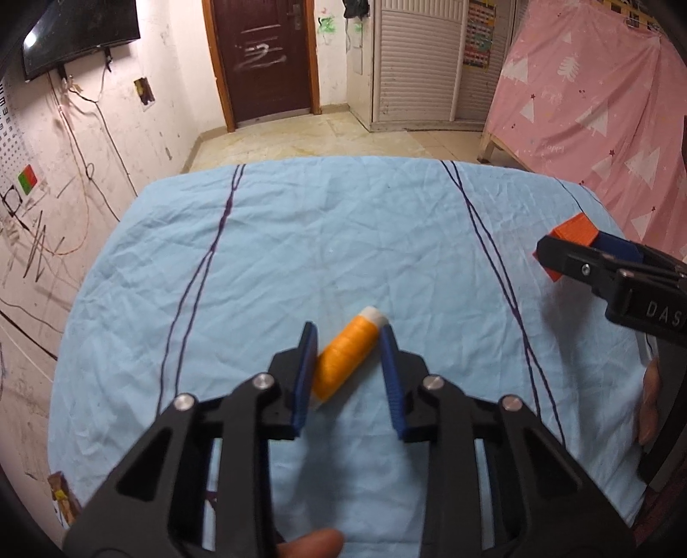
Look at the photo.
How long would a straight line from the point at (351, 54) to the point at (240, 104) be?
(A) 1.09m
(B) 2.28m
A
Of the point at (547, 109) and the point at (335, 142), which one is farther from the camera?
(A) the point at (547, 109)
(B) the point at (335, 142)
B
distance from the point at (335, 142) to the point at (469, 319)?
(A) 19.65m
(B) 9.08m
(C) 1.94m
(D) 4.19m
C
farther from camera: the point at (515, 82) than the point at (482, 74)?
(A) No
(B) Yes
A
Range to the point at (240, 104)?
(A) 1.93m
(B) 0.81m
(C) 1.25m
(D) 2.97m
A
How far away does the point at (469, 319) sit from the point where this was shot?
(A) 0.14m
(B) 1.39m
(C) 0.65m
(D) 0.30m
A
